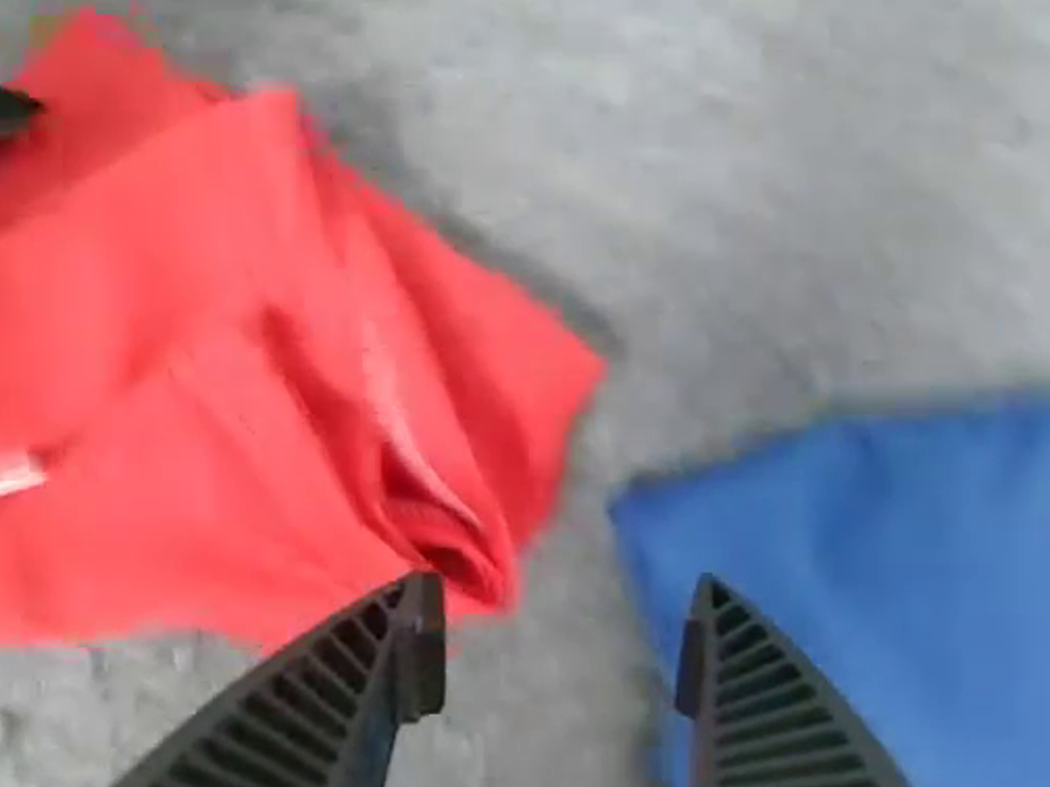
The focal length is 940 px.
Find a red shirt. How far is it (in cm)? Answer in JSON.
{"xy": [184, 407], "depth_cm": 22.1}
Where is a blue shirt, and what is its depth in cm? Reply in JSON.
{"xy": [911, 592], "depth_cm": 25.9}
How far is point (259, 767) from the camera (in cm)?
9.2
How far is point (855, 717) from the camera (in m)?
0.10
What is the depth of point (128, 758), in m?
0.25
